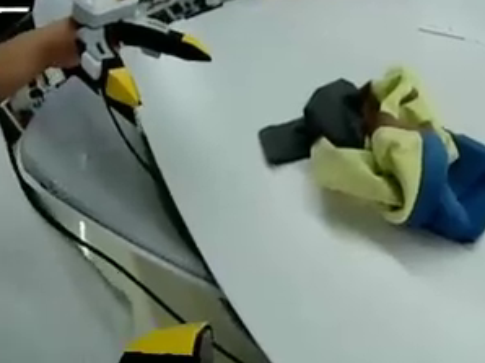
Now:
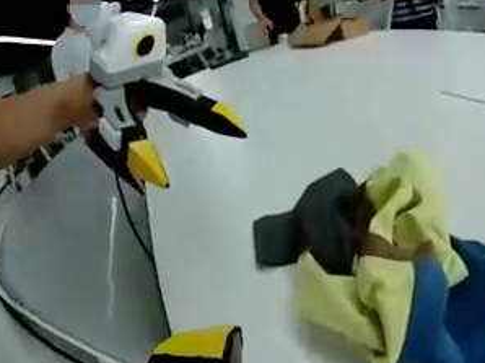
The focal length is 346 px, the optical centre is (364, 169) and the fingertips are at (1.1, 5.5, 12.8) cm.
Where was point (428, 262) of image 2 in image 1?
[431, 134]
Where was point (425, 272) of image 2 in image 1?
[429, 141]
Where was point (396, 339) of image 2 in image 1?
[411, 193]
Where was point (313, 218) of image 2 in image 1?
[323, 112]
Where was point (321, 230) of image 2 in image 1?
[332, 120]
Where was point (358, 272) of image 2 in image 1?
[373, 143]
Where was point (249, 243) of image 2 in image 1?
[256, 148]
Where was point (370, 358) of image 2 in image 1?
[385, 214]
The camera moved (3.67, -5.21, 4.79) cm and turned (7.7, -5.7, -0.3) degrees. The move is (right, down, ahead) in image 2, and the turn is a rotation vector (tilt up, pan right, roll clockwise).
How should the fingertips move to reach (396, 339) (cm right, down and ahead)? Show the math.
Same point in image 1: (411, 193)
Lens distortion: too large to triangulate
Depth ≈ 18.2 cm
Right of the camera ≈ 1.8 cm
Down from the camera ≈ 9.8 cm
From the fingertips = (right, down, depth) − fingertips = (1.8, 9.8, 18.2) − (1.1, 5.5, 12.8) = (0.7, 4.3, 5.4) cm
Between the fingers? no
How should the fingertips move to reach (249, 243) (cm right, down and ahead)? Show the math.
Same point in image 1: (256, 148)
Lens distortion: too large to triangulate
Depth ≈ 35.7 cm
Right of the camera ≈ -12.5 cm
Down from the camera ≈ 8.1 cm
From the fingertips = (right, down, depth) − fingertips = (-12.5, 8.1, 35.7) − (1.1, 5.5, 12.8) = (-13.6, 2.6, 22.9) cm
Between the fingers? no
